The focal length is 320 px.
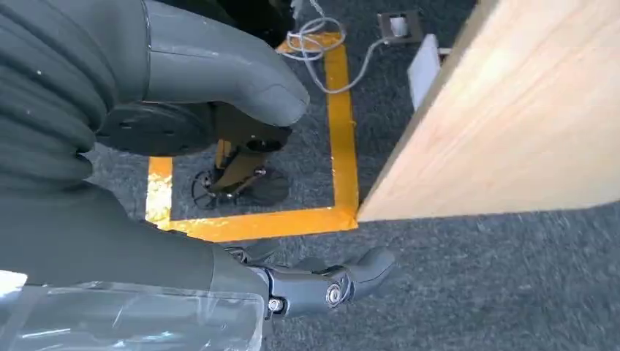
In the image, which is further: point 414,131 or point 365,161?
point 365,161

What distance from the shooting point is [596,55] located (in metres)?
0.20

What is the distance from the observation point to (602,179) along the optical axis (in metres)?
0.51

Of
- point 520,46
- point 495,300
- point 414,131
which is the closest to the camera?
point 520,46

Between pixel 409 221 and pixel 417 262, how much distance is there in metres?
0.10

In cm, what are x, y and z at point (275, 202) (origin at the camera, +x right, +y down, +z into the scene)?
(-8.4, 5.8, 75.4)

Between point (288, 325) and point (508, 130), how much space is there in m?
0.56

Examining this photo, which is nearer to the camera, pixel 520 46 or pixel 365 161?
pixel 520 46

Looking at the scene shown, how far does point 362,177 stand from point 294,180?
169 mm

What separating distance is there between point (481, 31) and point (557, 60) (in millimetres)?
73

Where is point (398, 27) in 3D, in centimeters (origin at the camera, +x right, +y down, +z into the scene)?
(25.5, -43.8, 91.5)

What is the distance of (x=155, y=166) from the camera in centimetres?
78.9

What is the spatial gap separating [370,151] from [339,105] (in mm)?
149

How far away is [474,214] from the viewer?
0.75 metres

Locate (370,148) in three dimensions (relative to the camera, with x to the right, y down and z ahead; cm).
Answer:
(15.3, -7.4, 81.2)

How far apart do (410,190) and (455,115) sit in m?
0.25

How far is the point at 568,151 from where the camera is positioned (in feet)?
1.23

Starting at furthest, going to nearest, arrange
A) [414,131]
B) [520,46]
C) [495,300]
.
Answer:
[495,300]
[414,131]
[520,46]

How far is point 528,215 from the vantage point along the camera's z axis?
75.6cm

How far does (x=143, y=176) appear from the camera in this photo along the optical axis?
30.59 inches

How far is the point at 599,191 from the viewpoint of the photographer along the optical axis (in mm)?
597

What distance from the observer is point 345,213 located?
2.466 ft
